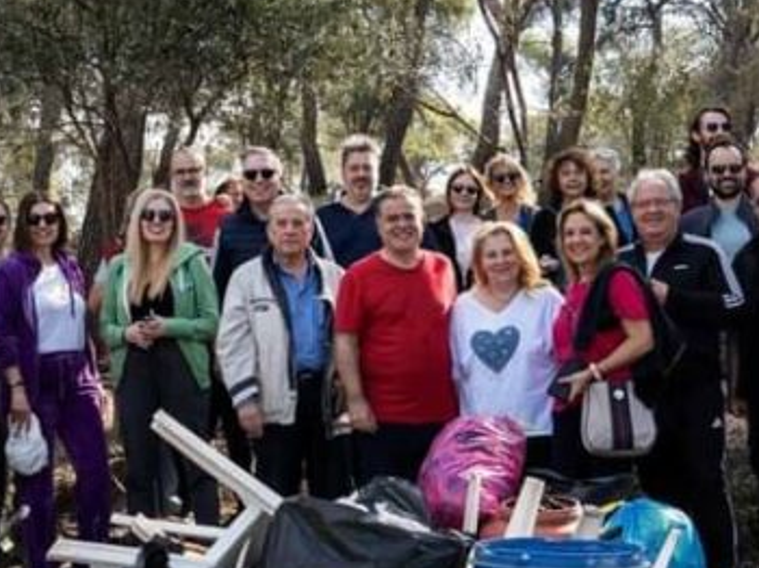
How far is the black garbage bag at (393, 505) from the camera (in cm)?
487.5
